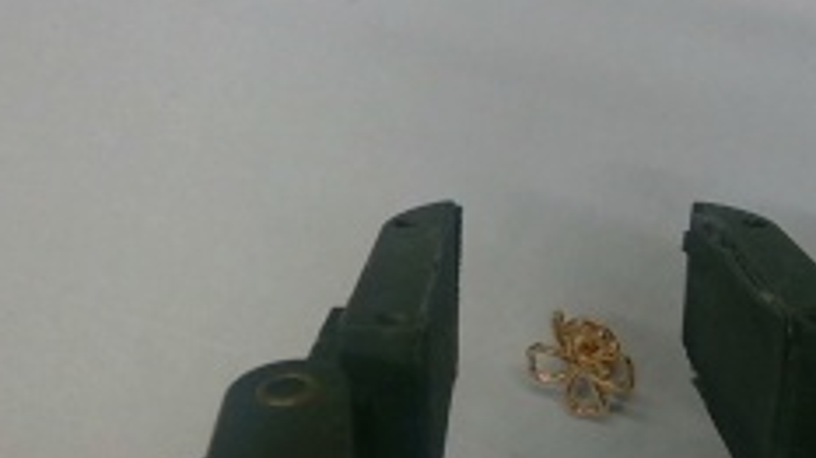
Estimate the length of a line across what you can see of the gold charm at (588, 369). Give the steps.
Physical size ≈ 1.5 cm
Opposite edges: (555, 338), (619, 397)
Apparent size = sqrt((619 - 555)^2 + (397 - 338)^2) = 87 px
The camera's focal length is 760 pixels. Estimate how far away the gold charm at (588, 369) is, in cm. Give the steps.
Depth = focal length * physical size / apparent size = 760 * 1.5 / 87 = 13.1 cm
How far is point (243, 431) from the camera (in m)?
0.06
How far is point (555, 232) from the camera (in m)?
0.14
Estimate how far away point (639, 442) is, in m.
0.13
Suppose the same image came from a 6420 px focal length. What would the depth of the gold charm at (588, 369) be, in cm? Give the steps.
Depth = focal length * physical size / apparent size = 6420 * 1.5 / 87 = 110.7 cm
